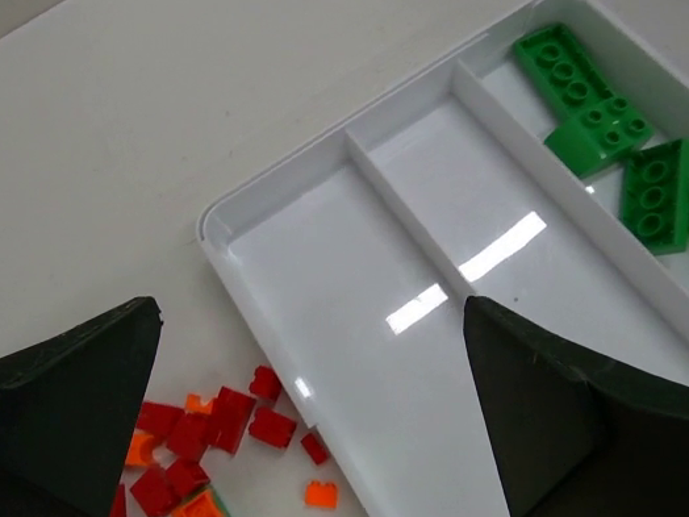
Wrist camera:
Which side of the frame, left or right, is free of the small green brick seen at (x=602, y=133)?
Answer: left
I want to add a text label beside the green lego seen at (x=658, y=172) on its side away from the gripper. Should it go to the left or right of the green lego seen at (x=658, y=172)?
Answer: right
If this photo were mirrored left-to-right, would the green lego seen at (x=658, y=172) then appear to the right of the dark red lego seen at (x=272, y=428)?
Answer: no
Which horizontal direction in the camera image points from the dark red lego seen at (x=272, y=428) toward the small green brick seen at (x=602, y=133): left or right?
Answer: right
